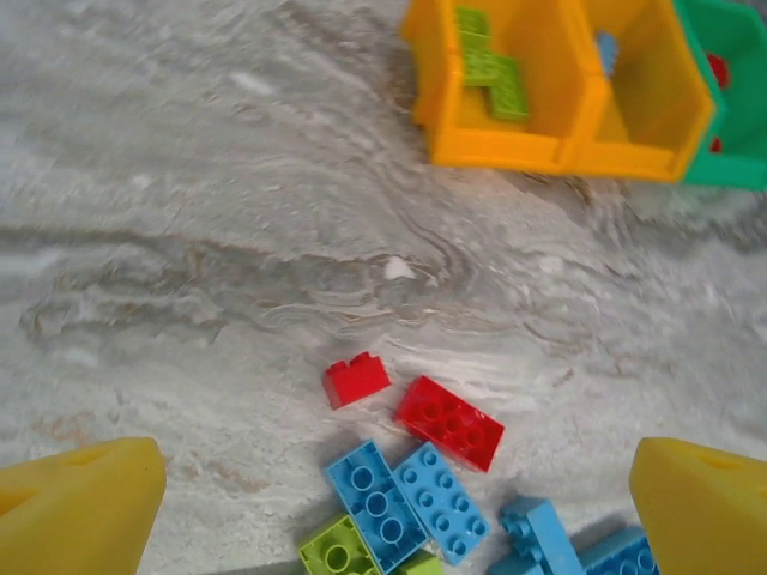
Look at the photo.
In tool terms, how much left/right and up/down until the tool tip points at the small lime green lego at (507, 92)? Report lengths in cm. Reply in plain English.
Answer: 9.8 cm right and 4.9 cm up, roughly.
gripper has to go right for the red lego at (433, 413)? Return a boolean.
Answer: true
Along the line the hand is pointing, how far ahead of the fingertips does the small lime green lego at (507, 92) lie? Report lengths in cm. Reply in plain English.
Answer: 37.8 cm.
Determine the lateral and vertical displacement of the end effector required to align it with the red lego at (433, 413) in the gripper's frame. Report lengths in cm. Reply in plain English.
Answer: Go 2.4 cm right and 12.4 cm down.
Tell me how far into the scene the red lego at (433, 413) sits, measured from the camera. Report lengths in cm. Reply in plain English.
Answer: Maybe 29.1 cm.
